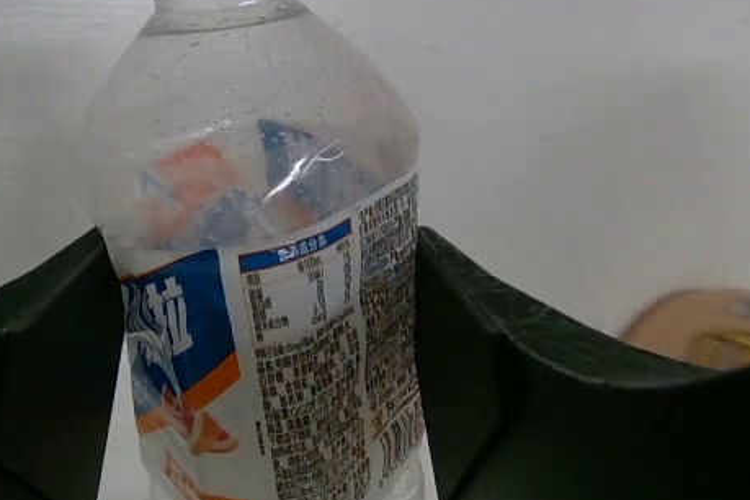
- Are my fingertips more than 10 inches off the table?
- Nope
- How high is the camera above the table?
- Roughly 10.2 inches
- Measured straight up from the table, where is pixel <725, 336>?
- Roughly 2.5 inches
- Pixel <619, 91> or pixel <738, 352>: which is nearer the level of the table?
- Pixel <619, 91>
